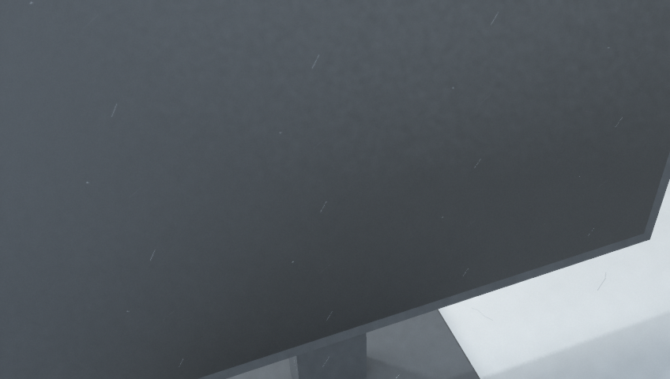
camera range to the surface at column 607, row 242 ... 64.4 cm
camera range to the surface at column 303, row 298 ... 55.4 cm
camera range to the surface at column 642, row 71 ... 53.2 cm
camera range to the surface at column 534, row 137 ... 53.5 cm
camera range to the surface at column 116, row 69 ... 39.5 cm
